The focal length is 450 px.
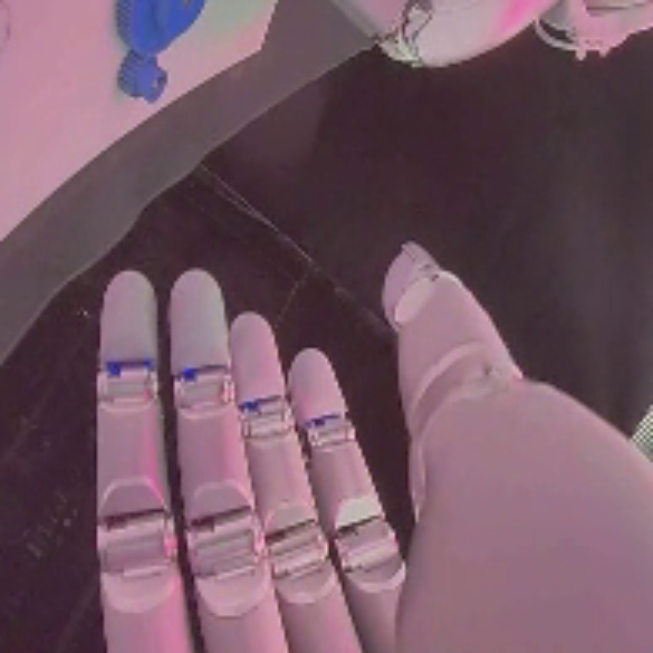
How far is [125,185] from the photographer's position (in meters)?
0.32

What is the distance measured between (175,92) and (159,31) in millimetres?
90

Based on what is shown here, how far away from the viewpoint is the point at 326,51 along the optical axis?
576mm

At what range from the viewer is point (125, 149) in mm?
294

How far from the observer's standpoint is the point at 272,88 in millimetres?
480

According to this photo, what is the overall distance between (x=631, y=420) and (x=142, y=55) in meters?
1.31

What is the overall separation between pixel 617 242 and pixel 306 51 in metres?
0.80

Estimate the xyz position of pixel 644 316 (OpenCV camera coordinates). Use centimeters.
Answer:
(79.4, -4.7, 95.2)

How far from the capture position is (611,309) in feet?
3.18

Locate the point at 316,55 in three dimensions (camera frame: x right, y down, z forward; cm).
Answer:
(-2.5, -26.9, 54.4)

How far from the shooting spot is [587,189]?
0.87m

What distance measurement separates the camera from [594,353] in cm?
102.8

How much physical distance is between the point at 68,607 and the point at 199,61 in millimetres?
659

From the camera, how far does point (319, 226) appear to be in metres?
1.03

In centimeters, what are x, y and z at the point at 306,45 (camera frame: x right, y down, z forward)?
(-3.4, -25.5, 49.5)

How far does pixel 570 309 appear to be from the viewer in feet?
3.28

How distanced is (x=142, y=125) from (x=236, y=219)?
71.9 centimetres
